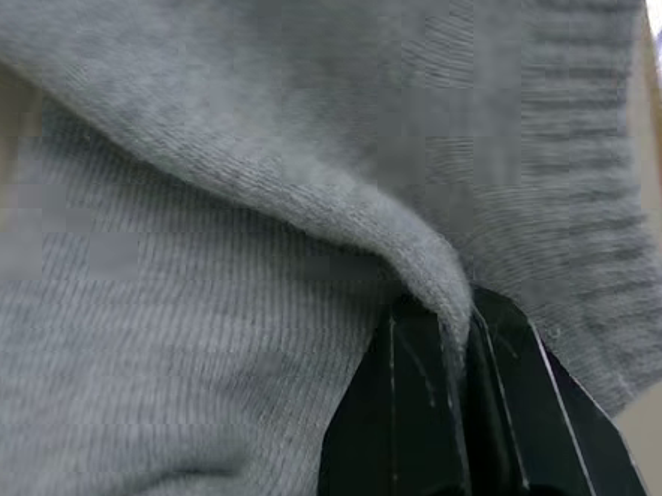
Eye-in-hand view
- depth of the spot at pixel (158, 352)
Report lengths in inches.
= 3.0
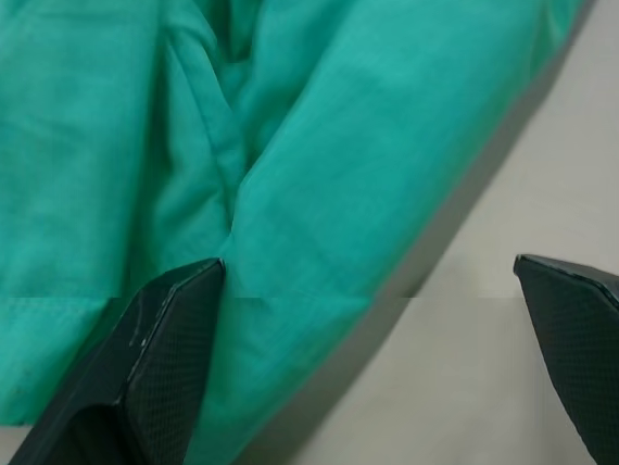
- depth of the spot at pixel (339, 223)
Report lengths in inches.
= 3.7
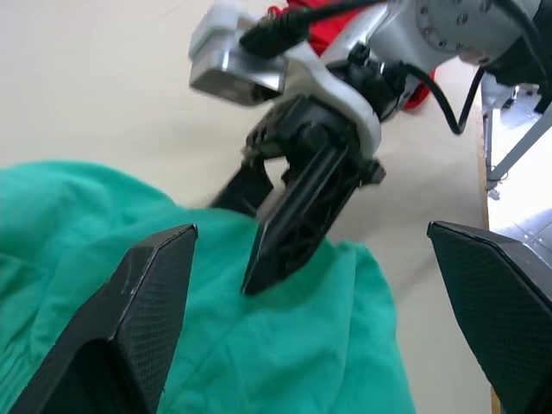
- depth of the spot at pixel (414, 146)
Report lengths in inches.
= 12.9
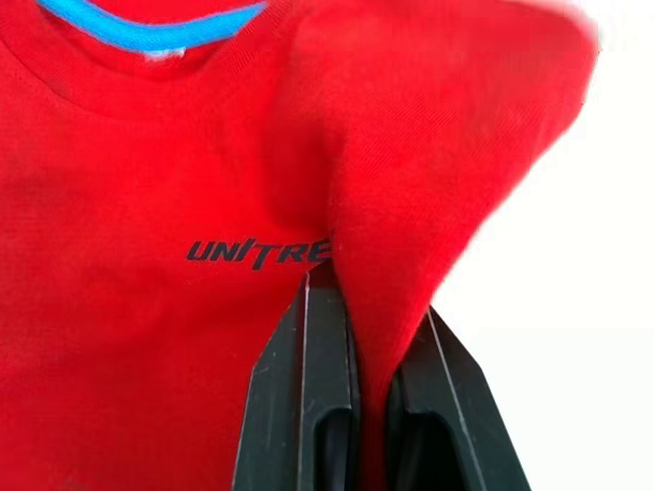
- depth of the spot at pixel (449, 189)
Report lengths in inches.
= 2.6
